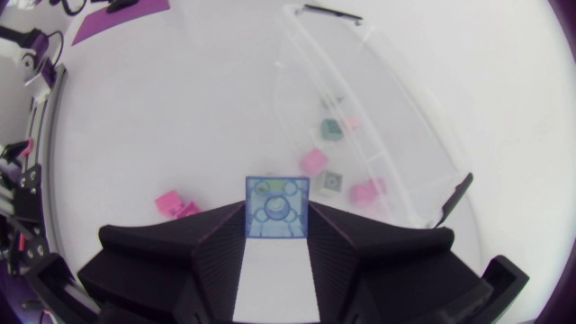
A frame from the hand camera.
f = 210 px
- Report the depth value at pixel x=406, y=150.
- 10.7 in
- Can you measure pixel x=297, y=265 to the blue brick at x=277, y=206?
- 7.6 in
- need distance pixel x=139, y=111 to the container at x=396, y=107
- 16.4 in
